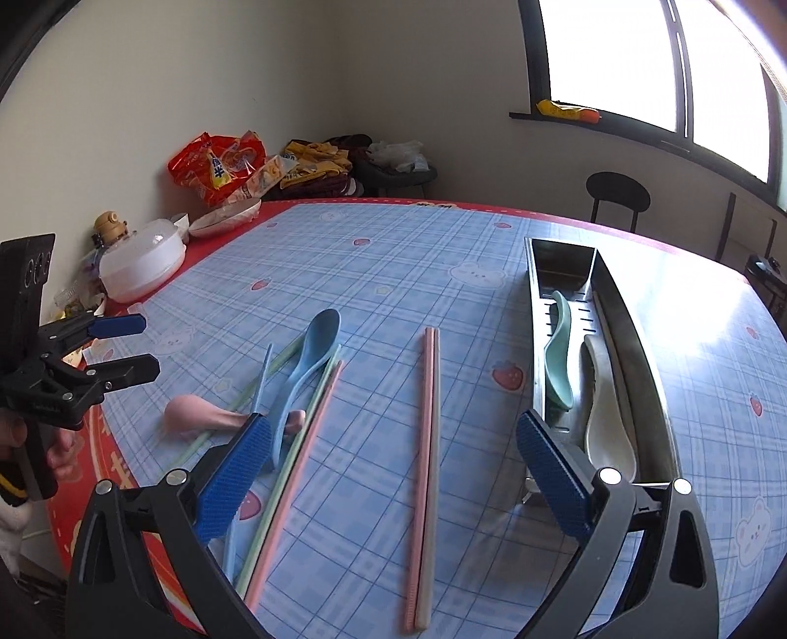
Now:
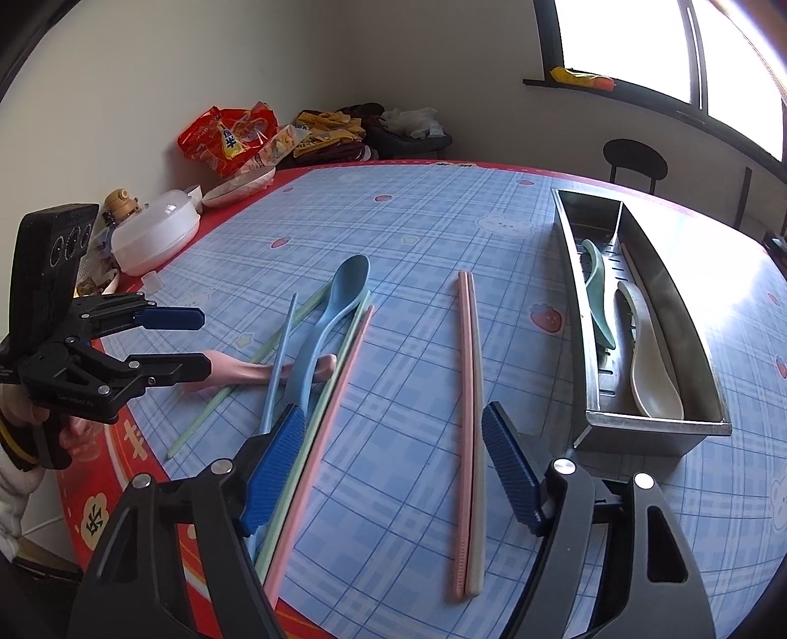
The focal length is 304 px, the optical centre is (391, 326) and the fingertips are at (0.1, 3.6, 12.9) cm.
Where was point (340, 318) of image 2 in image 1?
[311, 372]
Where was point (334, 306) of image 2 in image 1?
[306, 359]
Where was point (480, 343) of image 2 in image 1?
[440, 401]
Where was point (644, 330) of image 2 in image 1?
[604, 386]
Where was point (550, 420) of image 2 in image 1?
[501, 477]
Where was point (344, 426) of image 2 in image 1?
[312, 476]
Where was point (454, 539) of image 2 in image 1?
[406, 580]
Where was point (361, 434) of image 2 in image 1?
[326, 484]
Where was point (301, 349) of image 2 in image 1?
[275, 400]
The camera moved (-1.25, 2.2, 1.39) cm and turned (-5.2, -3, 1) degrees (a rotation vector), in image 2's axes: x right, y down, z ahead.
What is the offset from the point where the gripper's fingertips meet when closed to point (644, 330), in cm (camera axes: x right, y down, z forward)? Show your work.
In image 1: (604, 386)
Lens distortion: too large to triangulate
Depth ~ 15.1 cm
Right of the camera ~ 17.0 cm
Down from the camera ~ 0.2 cm
From the fingertips = (right, down, depth) - fingertips = (17.0, 0.2, 15.1) - (0.1, 3.6, 12.9) = (16.9, -3.4, 2.2) cm
Is that point where the fingertips would close? no
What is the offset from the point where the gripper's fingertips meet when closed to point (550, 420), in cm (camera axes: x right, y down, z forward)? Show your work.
In image 1: (501, 477)
Lens distortion: too large to triangulate
Depth ~ 14.6 cm
Right of the camera ~ 8.8 cm
Down from the camera ~ 5.2 cm
From the fingertips = (right, down, depth) - fingertips = (8.8, 5.2, 14.6) - (0.1, 3.6, 12.9) = (8.7, 1.6, 1.7) cm
Is that point where the fingertips would close? no
